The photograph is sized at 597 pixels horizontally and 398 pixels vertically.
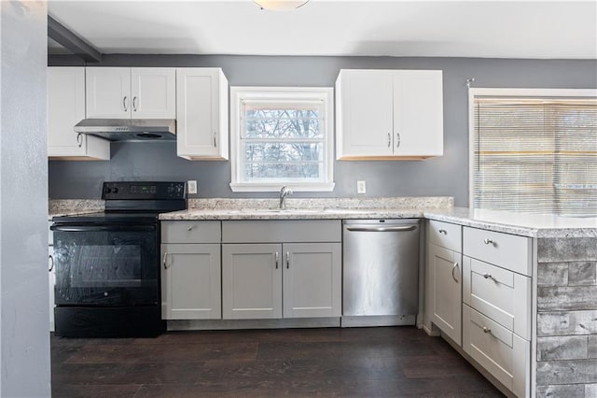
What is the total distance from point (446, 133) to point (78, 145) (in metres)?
3.28

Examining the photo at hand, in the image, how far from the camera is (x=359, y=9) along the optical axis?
7.50 feet

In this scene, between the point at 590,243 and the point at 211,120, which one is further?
the point at 211,120

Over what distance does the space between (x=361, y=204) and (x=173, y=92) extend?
1911mm

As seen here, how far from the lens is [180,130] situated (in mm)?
2633

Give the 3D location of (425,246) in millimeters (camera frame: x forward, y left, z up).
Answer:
(2459, -973, -360)

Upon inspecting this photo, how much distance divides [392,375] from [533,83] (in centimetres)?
302

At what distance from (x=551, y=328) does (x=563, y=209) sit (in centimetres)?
232

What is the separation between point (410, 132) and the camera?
8.95ft

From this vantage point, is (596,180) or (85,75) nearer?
(85,75)

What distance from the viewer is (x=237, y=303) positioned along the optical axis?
241 cm

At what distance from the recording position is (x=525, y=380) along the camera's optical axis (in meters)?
1.44

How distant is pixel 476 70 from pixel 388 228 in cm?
191

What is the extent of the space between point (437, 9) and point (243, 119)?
70.3 inches

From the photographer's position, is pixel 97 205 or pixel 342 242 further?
pixel 97 205

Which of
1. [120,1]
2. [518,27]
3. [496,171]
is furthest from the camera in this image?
[496,171]

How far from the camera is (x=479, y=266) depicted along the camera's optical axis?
1.77 m

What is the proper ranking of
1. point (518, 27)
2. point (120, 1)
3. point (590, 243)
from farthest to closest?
point (518, 27) > point (120, 1) > point (590, 243)

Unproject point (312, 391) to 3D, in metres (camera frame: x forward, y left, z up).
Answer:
(1.71, -0.07, -1.02)

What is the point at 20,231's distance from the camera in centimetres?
74

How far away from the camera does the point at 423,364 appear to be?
1968mm

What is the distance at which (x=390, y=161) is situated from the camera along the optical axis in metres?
3.06

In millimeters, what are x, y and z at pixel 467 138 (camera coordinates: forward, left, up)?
(3100, -1632, 580)
